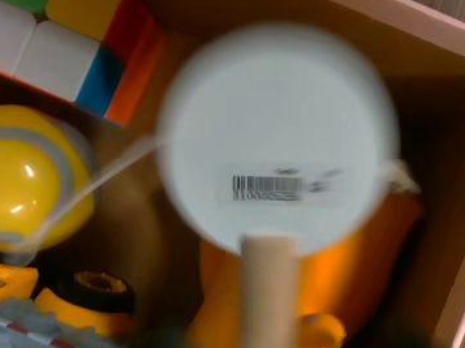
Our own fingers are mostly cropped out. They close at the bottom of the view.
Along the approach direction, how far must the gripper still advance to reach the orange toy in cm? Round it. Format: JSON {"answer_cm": 4}
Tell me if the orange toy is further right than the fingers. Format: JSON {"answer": true}
